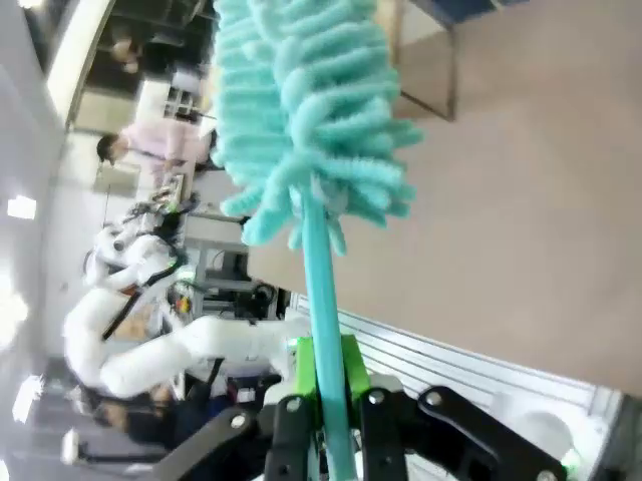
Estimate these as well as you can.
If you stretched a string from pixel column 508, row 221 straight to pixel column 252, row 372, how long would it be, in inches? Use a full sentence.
The segment joining pixel column 508, row 221 and pixel column 252, row 372 has a length of 81.3 in.
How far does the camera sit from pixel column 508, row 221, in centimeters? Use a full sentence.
The camera sees pixel column 508, row 221 at a depth of 50.8 cm.
